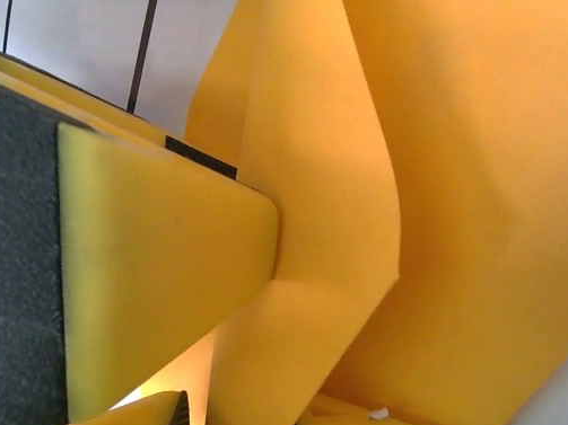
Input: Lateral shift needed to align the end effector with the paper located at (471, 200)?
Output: right 1.4 in
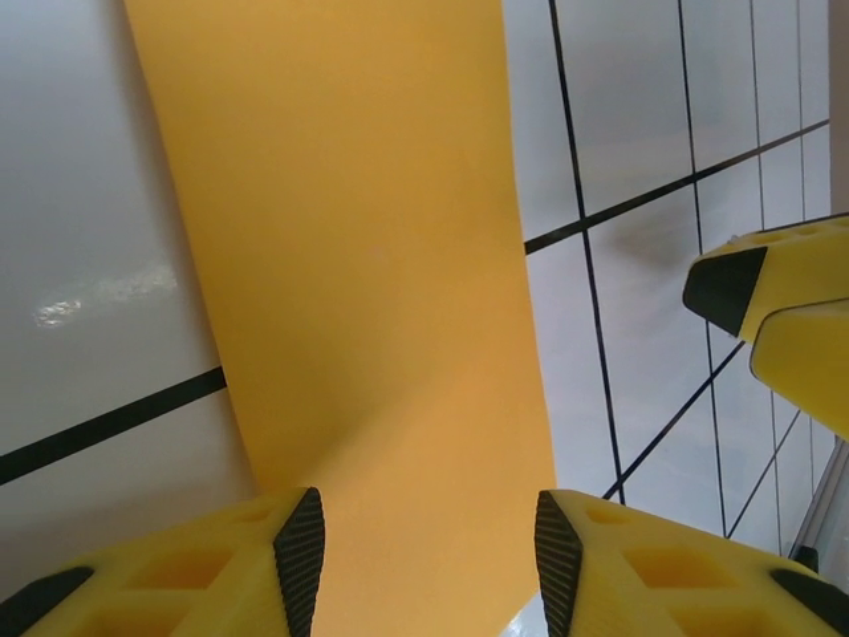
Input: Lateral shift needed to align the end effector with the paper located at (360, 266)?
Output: left 0.6 in
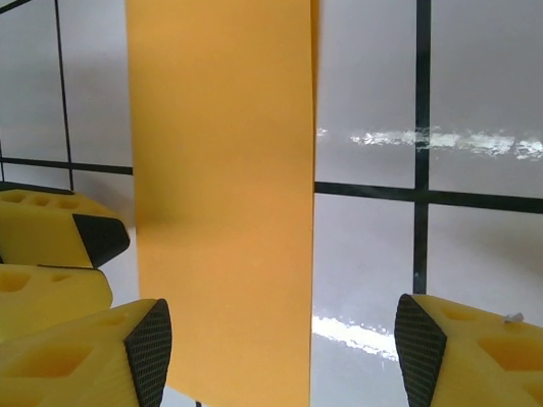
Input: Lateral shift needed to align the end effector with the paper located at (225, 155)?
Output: left 0.9 in
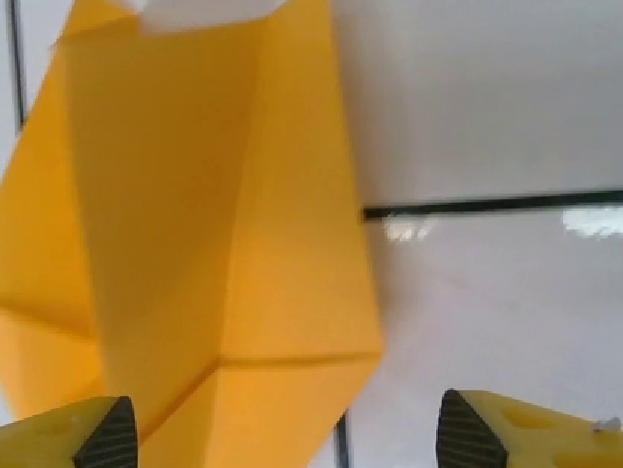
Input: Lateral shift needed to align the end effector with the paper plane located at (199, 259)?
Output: left 0.9 in
